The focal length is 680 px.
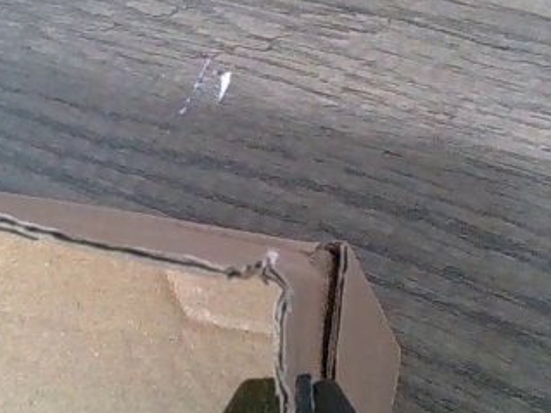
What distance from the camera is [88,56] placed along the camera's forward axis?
10.33 inches

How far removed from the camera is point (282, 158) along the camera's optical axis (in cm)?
22.4

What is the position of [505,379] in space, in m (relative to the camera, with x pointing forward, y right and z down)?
(0.183, 0.062, 0.046)

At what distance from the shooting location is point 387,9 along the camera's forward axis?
23.4 cm

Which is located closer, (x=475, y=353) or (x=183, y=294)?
(x=183, y=294)

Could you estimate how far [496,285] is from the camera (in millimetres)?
192

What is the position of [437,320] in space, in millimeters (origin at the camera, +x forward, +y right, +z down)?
(193, 46, 32)

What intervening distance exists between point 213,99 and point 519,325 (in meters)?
0.126

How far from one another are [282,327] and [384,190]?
126 millimetres

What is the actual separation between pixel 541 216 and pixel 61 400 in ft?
0.469

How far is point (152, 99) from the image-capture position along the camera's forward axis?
247mm

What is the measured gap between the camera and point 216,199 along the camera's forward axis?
22.5 centimetres

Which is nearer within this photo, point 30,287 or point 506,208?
point 30,287

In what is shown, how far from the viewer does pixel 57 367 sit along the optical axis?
4.49 inches

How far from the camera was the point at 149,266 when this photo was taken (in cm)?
11.6

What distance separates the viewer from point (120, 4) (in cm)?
26.8

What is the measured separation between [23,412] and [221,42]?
0.547 feet

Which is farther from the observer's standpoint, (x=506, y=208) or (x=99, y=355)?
(x=506, y=208)

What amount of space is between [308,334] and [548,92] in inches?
5.74

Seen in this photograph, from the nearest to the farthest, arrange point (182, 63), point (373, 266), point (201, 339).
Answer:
1. point (201, 339)
2. point (373, 266)
3. point (182, 63)

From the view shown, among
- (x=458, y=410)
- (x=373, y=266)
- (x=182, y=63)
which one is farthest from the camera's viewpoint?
(x=182, y=63)

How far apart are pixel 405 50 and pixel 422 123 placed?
0.029 m

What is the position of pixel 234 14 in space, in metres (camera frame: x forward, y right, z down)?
(0.252, -0.016, -0.072)
